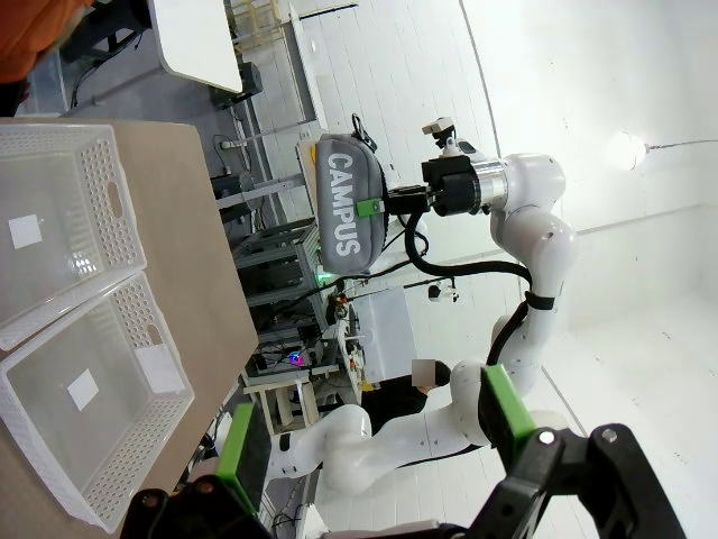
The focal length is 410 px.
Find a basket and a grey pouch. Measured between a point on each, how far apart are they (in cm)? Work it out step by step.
Basket: at (95, 392), depth ~ 44.7 cm
Grey pouch: at (350, 179), depth ~ 57.0 cm
Gap in the image plane ~ 44.7 cm
Depth gap = 57.0 - 44.7 = 12.3 cm
Straight-line distance = sqrt(gap in the image plane**2 + depth gap**2) = sqrt(44.7**2 + 12.3**2) = 46.4 cm
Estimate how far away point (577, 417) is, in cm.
294.9
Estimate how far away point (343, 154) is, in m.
0.56
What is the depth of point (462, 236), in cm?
385.3
